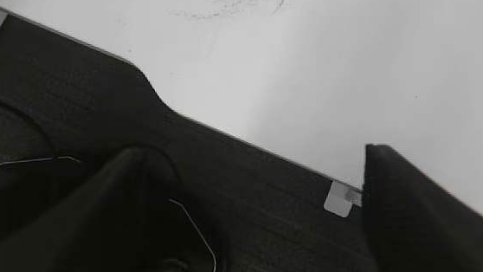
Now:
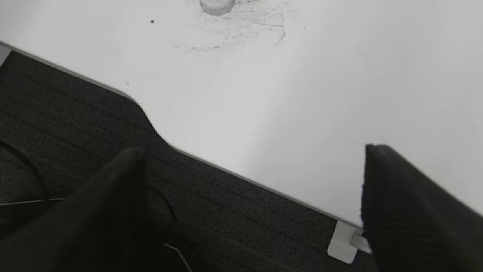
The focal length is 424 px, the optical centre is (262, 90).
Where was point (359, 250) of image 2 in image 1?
[354, 205]
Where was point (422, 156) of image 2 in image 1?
[414, 121]
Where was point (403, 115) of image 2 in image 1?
[397, 82]
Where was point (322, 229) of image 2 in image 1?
[319, 185]
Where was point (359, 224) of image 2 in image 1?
[355, 186]
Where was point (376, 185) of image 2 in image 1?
on the gripper
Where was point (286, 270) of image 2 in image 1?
[284, 223]
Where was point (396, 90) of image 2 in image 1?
[391, 57]
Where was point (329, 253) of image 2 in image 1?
[325, 207]
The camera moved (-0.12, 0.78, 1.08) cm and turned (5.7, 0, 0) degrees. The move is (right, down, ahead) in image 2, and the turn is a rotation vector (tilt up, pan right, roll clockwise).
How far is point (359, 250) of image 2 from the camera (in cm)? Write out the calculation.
In image 1: (354, 205)
Lens distortion: small
With the camera's turn undone = (354, 205) rotated by (-5.7, 0, 0) degrees = (357, 252)
Parallax in x = 357 - 359 = -2 px, too small to triangulate
Depth: about 104.1 cm
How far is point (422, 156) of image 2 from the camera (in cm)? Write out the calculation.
In image 1: (414, 121)
Lens distortion: small
With the camera's turn undone = (414, 121) rotated by (-5.7, 0, 0) degrees = (416, 164)
Parallax in y = 164 - 156 = 8 px, too small to triangulate
Depth: about 32.6 cm
